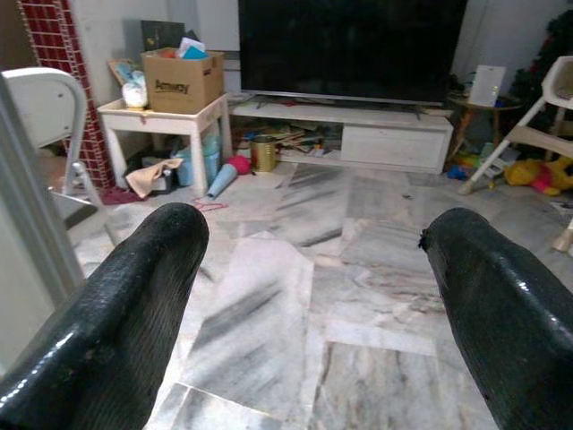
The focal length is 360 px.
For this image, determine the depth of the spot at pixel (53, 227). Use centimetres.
40.7 centimeters
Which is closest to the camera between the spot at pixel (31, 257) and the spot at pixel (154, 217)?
the spot at pixel (154, 217)
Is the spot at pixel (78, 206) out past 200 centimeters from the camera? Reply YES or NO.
NO
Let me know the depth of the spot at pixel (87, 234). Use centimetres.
88.0 centimeters
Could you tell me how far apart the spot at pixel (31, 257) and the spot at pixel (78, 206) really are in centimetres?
56.5 centimeters
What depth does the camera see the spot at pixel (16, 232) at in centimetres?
37.9 centimeters
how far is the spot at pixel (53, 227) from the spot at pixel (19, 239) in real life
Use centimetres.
3.3 centimeters
